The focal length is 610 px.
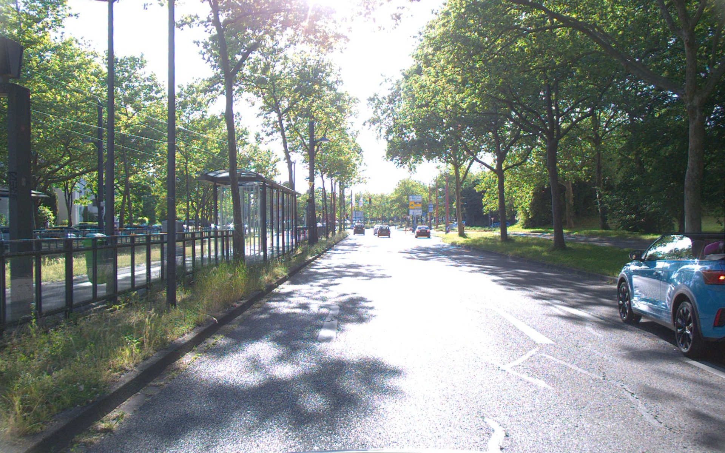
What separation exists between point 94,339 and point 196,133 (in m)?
46.7

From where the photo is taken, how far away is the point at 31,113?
7.27 m

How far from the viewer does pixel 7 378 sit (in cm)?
489

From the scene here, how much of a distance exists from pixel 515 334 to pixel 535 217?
6192cm

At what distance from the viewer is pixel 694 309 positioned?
24.3 ft

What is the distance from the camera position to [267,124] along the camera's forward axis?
37326mm

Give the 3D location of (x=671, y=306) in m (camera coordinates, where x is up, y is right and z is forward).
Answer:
(-1.06, 4.01, 8.09)

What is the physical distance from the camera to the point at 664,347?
7839 mm

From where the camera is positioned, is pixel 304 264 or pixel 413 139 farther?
pixel 413 139

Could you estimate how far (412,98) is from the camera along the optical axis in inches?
1516

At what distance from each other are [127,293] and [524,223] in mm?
64150

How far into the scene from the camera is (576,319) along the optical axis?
1005 centimetres

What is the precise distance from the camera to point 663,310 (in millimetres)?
8418

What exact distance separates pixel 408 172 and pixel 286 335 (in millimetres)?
57136

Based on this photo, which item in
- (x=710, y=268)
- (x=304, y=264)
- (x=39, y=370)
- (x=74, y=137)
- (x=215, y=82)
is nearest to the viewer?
(x=39, y=370)

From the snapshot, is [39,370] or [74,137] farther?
[74,137]

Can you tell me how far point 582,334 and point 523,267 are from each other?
1327cm

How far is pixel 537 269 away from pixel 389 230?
56659mm

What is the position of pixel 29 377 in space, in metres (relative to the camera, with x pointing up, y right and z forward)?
(-1.10, -2.52, 4.52)

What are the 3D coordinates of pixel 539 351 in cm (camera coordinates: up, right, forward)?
(-149, 207, 740)

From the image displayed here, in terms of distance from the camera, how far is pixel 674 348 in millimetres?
7854

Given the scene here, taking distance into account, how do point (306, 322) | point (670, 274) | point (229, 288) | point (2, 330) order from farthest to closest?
point (229, 288)
point (306, 322)
point (670, 274)
point (2, 330)

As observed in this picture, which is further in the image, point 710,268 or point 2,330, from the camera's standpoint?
point 710,268
